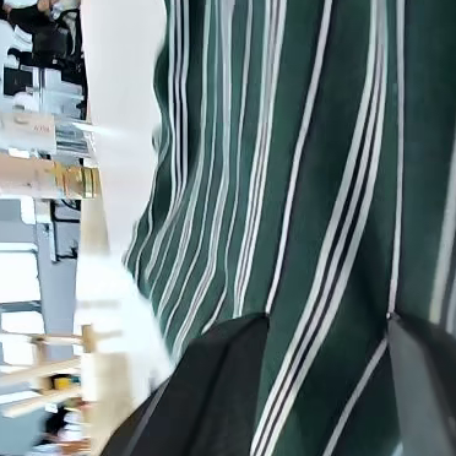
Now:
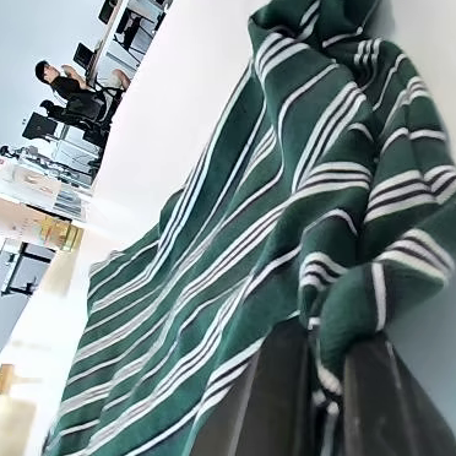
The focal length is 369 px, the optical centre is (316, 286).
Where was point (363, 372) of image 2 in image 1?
on the gripper
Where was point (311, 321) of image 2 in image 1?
moved
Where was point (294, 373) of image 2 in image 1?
on the gripper
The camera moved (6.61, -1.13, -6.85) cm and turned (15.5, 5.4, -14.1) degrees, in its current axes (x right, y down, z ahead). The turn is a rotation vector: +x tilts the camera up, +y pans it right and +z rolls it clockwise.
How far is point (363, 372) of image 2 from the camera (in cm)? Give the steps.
Match in image 1: it moves with the camera, so can't triangulate
Depth ≈ 6.6 cm
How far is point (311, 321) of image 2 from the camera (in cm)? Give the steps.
Match in image 1: it moved, so can't triangulate
Depth ≈ 8.0 cm
